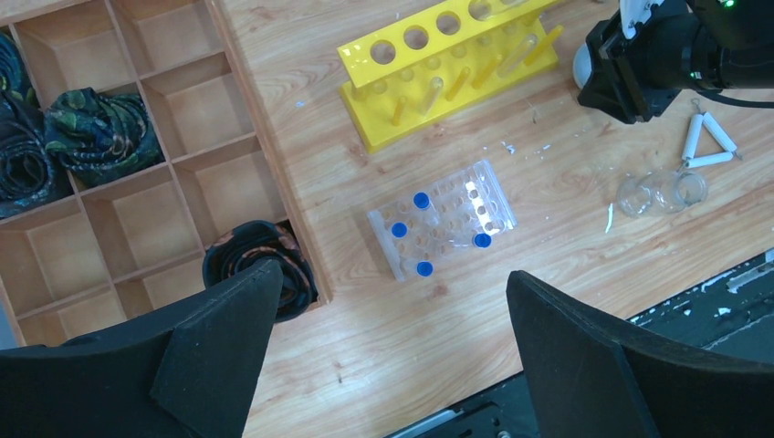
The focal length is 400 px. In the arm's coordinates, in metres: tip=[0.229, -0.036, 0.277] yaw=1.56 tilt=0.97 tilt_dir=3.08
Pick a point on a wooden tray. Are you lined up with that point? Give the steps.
Wooden tray: at (103, 251)
Where the gripper would land if it went straight down: (376, 263)
Error right in the picture ≈ -0.246 m
Error up in the picture ≈ 0.006 m
Picture right, in the arm's axes = (cos(yaw), sin(yaw)) = (cos(1.56), sin(1.56)) = (0.011, 1.000)
Picture up, in the arm's axes = (-sin(yaw), cos(yaw)) = (-1.000, 0.011)
Move = error right × picture right + error up × picture up = -0.246 × (0.011, 1.000) + 0.006 × (-1.000, 0.011) = (-0.009, -0.246) m
New position = tip + move = (0.229, -0.036) + (-0.009, -0.246) = (0.220, -0.282) m
Distance to move = √((-0.009)² + (-0.246)²) = 0.246 m
Lined up (within 0.02 m)? 0.246 ≥ 0.02, so no
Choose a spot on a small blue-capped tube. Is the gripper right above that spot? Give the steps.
Small blue-capped tube: at (482, 241)
Where the gripper would land if it went straight down: (376, 263)
Error right in the picture ≈ 0.090 m
Error up in the picture ≈ 0.022 m
Picture right, in the arm's axes = (cos(yaw), sin(yaw)) = (cos(1.56), sin(1.56)) = (0.011, 1.000)
Picture up, in the arm's axes = (-sin(yaw), cos(yaw)) = (-1.000, 0.011)
Move = error right × picture right + error up × picture up = 0.090 × (0.011, 1.000) + 0.022 × (-1.000, 0.011) = (-0.021, 0.090) m
New position = tip + move = (0.229, -0.036) + (-0.021, 0.090) = (0.208, 0.054) m
Distance to move = √((-0.021)² + 0.090²) = 0.092 m
Lined up (within 0.02 m)? 0.092 ≥ 0.02, so no
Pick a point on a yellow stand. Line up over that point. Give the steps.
Yellow stand: at (442, 47)
Where the gripper would land if it went straight down: (376, 263)
Error right in the picture ≈ 0.050 m
Error up in the picture ≈ 0.187 m
Picture right, in the arm's axes = (cos(yaw), sin(yaw)) = (cos(1.56), sin(1.56)) = (0.011, 1.000)
Picture up, in the arm's axes = (-sin(yaw), cos(yaw)) = (-1.000, 0.011)
Move = error right × picture right + error up × picture up = 0.050 × (0.011, 1.000) + 0.187 × (-1.000, 0.011) = (-0.186, 0.052) m
New position = tip + move = (0.229, -0.036) + (-0.186, 0.052) = (0.043, 0.016) m
Distance to move = √((-0.186)² + 0.052²) = 0.193 m
Lined up to begin with (within 0.02 m)? 0.193 ≥ 0.02, so no
